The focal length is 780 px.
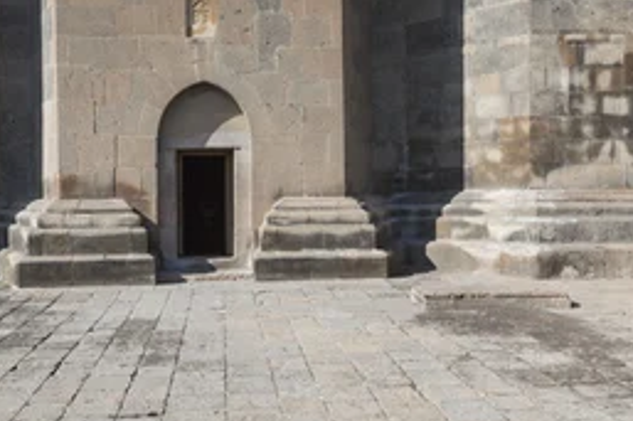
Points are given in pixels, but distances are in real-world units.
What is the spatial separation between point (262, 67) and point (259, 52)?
178 millimetres

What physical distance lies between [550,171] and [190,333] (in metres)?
5.45

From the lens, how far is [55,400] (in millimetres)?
4344

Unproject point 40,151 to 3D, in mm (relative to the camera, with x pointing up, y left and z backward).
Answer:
(801, 3744, -10170)

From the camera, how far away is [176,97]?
9223 millimetres

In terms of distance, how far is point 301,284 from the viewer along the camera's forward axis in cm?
890

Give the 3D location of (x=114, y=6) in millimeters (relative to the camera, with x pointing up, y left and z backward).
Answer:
(2429, 2413, -9022)

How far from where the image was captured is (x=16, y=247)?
30.5 ft

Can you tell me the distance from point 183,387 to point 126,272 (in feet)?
14.1

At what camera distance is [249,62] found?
9.33 meters

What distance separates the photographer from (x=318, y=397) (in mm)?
4482

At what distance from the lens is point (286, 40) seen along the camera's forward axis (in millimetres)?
9392

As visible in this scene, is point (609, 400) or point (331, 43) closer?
point (609, 400)

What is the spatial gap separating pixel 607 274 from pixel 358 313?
3762 millimetres

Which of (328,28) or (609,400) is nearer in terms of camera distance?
(609,400)

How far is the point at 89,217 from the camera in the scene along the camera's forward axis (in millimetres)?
8849

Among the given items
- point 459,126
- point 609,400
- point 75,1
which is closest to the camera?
point 609,400

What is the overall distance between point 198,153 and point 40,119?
2.36 metres

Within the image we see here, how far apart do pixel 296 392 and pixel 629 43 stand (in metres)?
7.22

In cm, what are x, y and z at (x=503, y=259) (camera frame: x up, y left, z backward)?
(-59, -219, -955)

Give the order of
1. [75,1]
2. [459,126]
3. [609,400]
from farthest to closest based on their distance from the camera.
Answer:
[459,126]
[75,1]
[609,400]

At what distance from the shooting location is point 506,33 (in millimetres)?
10059
